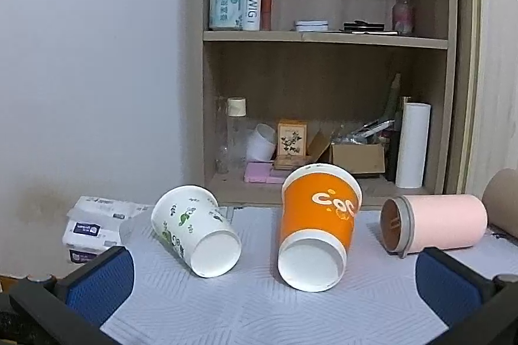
Q: If we want the white leaf-print paper cup near (195, 230) and the pink tumbler near (435, 223) less likely to touch, which way should the white leaf-print paper cup near (195, 230) be nudged sideways in the picture, right or left?
A: left
Q: Would denying that the pink tumbler near (435, 223) is to the left of the white leaf-print paper cup near (195, 230) be a mistake?
A: no
